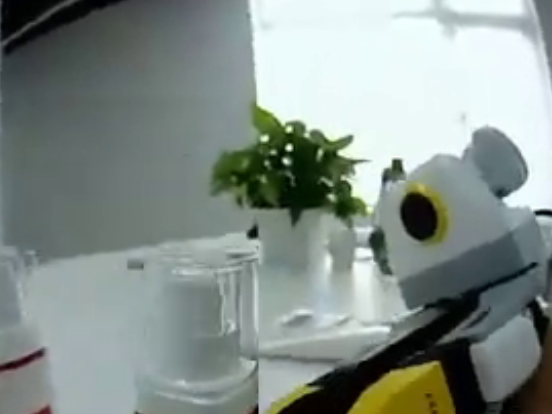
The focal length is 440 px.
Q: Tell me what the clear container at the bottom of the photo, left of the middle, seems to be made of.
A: It seems to be made of clear plastic or glass.
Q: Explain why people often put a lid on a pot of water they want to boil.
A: A lid keeps the heat in, so the water boils sooner.
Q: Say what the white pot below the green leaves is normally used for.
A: It is normally used for holding a growing plant.
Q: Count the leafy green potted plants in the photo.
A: Just one.
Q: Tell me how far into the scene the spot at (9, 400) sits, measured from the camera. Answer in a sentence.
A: The spot at (9, 400) sits about 12.1 centimetres away.
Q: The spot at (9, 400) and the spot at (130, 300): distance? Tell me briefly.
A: About 47.8 centimetres apart.
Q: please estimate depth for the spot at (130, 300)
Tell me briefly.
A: Estimated at 58.1 centimetres.
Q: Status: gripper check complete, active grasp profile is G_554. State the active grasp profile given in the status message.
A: The active grasp profile is G_554.
